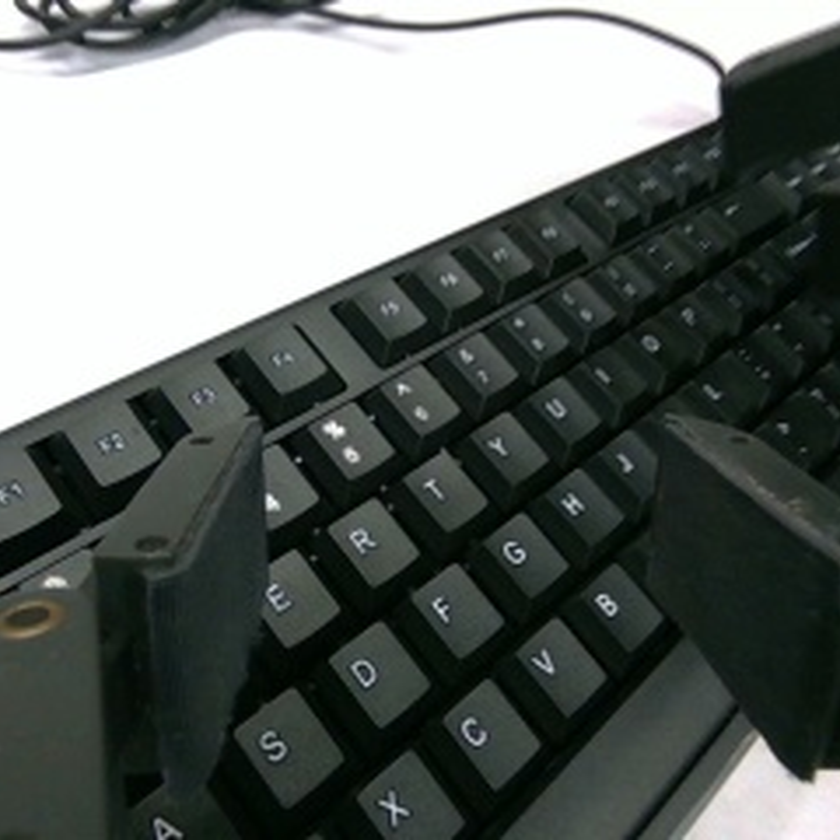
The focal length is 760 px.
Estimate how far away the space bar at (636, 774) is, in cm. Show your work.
True size ≈ 1.6 cm
Endpoints: (593, 735), (663, 799)
Size in pixels = √((663 - 593)² + (799 - 735)²) = 95 px
Distance from the camera = focal length · true size / size in pixels = 760 · 1.6 / 95 = 12.8 cm
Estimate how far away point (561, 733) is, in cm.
13.2
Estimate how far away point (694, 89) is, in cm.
31.8
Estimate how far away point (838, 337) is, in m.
0.21
